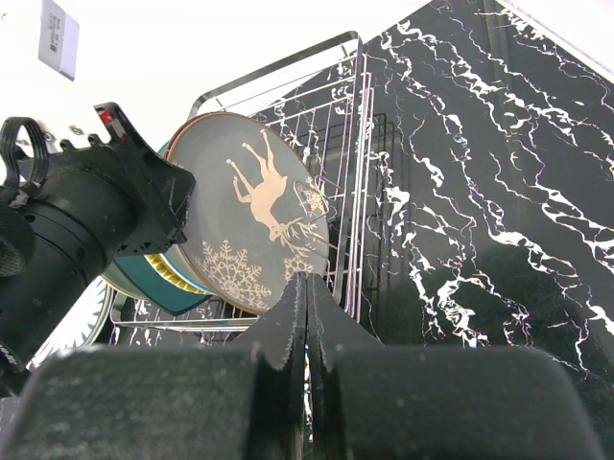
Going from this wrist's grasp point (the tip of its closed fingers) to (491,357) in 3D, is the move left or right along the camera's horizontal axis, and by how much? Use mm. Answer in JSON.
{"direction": "right", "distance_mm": 18}

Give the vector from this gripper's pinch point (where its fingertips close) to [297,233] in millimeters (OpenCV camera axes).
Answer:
(-13, -20, 274)

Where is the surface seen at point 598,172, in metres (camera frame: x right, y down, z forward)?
(0.284, -0.061, 0.367)

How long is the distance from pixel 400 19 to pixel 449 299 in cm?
52.7

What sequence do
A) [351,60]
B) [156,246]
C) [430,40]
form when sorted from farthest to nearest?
1. [351,60]
2. [430,40]
3. [156,246]

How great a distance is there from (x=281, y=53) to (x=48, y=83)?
53.5 cm

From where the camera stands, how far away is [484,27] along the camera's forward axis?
546 mm

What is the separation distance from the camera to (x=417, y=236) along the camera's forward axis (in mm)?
431

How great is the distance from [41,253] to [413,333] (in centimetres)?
32.0

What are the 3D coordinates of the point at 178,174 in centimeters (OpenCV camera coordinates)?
(-10.5, -4.7, 29.8)

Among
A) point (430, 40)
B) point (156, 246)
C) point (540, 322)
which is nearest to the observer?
point (156, 246)

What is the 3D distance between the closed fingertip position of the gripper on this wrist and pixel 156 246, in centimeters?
15.8

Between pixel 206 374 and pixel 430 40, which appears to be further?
pixel 430 40

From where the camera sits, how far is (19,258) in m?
0.162

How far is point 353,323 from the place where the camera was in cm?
9.4

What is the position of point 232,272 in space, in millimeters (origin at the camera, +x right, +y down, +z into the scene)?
(-72, 36, 349)

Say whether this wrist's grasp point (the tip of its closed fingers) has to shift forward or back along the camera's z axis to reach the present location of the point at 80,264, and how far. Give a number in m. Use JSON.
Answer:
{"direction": "forward", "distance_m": 0.042}

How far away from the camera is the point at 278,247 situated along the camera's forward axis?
0.399 meters

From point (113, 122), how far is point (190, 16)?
18.52 inches

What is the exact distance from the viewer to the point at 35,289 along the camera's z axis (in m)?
0.169

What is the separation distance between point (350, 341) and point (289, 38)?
0.672 metres

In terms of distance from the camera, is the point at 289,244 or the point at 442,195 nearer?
the point at 289,244

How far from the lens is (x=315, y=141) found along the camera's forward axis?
60.7 cm

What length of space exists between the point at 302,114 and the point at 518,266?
441 mm

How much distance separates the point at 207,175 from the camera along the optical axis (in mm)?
354

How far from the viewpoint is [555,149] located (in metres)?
0.400

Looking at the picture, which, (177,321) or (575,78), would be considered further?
(177,321)
